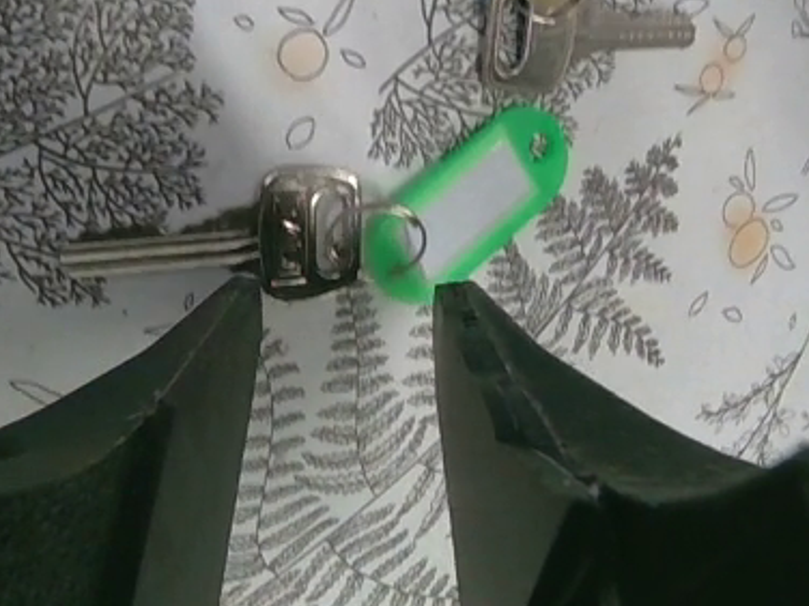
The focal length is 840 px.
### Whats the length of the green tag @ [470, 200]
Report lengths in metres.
about 0.048 m

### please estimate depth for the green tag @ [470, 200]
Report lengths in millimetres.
about 162 mm

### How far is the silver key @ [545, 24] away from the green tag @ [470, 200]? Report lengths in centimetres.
about 3.7 cm

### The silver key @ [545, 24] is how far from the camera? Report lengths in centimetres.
about 16.0 cm

